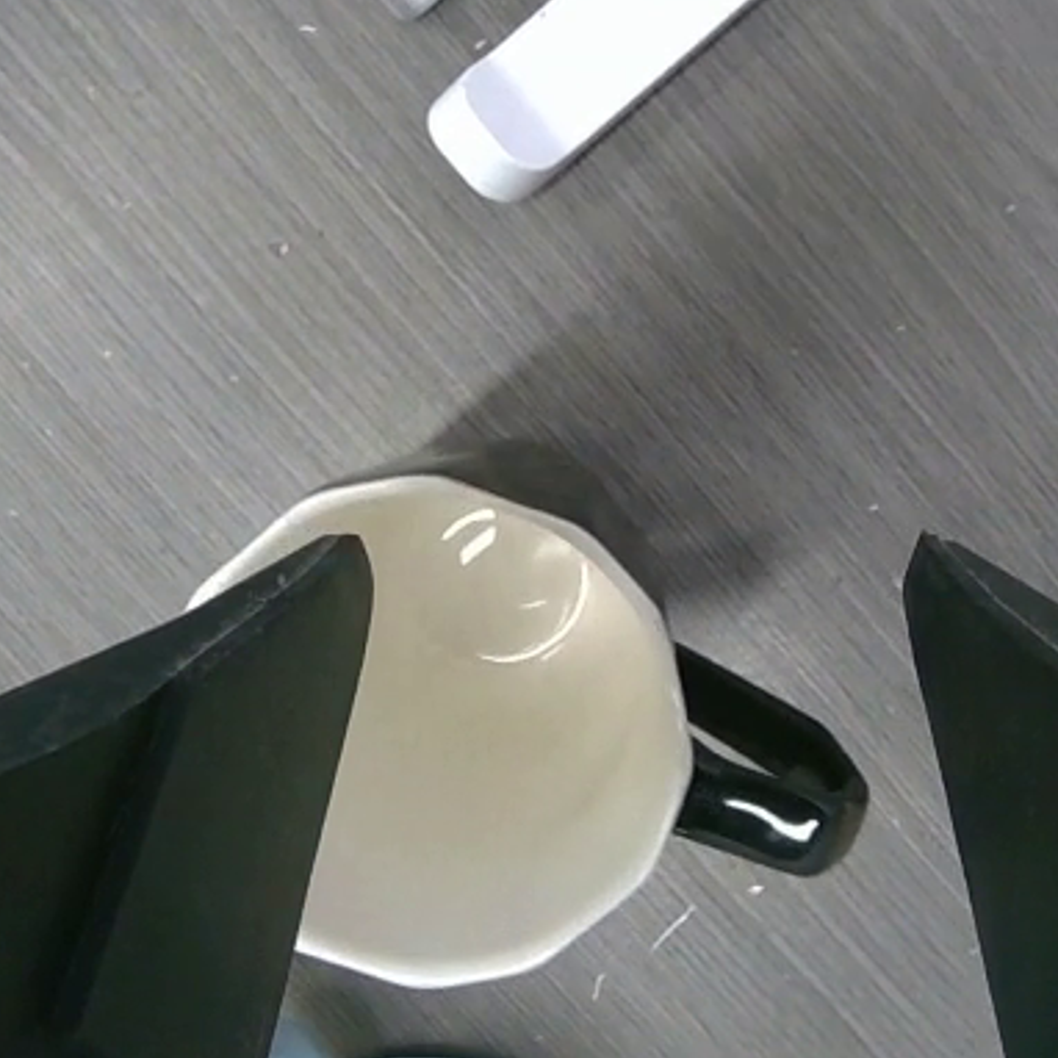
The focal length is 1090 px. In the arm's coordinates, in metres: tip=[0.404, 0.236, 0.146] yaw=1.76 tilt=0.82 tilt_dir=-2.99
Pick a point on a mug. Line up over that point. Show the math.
Mug: pixel (527, 765)
Where the gripper would land: (622, 475)
Error right in the image ≈ -0.019 m
Error up in the image ≈ -0.048 m
Image right, in the arm's axes = (cos(yaw), sin(yaw)) = (cos(1.76), sin(1.76)) = (-0.188, 0.982)
Image up, in the arm's axes = (-sin(yaw), cos(yaw)) = (-0.982, -0.188)
Move = error right × image right + error up × image up = -0.019 × (-0.188, 0.982) + (-0.048) × (-0.982, -0.188) = (0.051, -0.010) m
Goal = tip + move = (0.404, 0.236) + (0.051, -0.010) = (0.455, 0.226) m
Distance to move = √(0.051² + (-0.010)²) = 0.052 m
Lined up before moving (within 0.02 m)? 0.052 ≥ 0.02, so no
